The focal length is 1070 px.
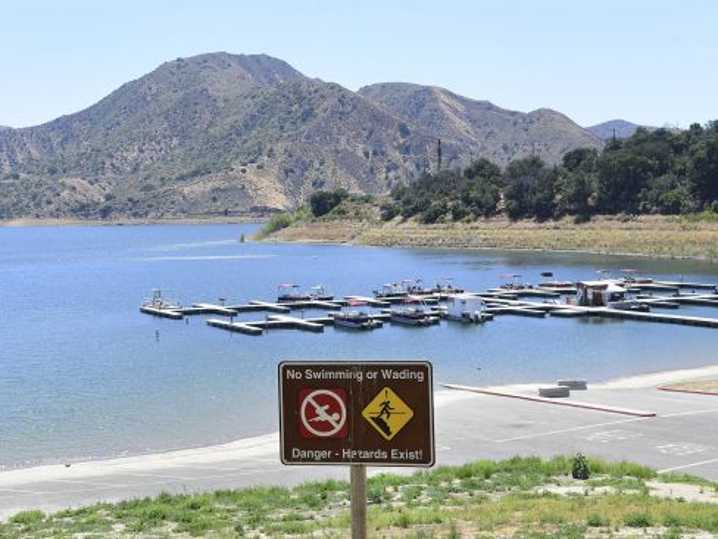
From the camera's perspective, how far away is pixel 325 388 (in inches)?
337

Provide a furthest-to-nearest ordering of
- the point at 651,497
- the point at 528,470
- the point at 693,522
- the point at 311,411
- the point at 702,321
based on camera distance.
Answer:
the point at 702,321 → the point at 528,470 → the point at 651,497 → the point at 693,522 → the point at 311,411

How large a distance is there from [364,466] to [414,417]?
27.8 inches

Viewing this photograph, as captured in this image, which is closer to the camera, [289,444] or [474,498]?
[289,444]

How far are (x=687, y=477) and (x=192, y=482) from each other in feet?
46.2

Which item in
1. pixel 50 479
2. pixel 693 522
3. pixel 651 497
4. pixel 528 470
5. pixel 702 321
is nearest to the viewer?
pixel 693 522

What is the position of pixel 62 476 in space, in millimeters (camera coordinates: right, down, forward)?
(-9424, 6576, 34237)

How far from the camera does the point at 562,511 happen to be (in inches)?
774

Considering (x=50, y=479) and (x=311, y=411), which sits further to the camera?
(x=50, y=479)

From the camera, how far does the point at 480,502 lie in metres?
22.4

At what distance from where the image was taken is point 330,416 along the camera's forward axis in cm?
855

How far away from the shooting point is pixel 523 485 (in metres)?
24.9

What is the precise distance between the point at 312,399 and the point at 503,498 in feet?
49.4

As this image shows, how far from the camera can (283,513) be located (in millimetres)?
22592

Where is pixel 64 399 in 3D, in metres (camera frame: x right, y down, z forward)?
(-14.35, 6.34, 52.39)

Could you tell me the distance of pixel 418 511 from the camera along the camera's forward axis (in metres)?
20.5

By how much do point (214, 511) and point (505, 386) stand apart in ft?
91.4

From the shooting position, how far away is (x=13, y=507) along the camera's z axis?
94.8 feet

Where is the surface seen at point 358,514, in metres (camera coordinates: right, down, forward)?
(-0.01, 2.06, 8.99)

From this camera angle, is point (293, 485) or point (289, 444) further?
point (293, 485)

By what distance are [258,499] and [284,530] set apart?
497cm

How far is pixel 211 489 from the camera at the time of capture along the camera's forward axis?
29701 millimetres

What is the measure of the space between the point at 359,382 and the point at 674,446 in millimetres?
25900
